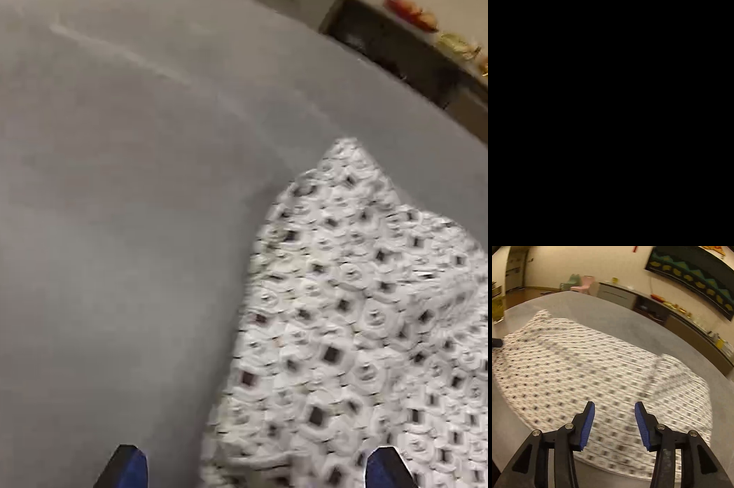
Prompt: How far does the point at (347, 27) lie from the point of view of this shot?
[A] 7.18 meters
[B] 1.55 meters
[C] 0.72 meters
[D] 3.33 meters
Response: [B]

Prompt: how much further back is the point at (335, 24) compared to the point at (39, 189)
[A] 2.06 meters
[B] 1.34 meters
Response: [B]

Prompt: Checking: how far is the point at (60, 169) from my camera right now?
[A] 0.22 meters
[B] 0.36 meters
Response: [A]

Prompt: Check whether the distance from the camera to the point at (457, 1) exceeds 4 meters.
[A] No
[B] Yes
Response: [A]

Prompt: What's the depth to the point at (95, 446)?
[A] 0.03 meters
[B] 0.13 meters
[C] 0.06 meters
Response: [B]

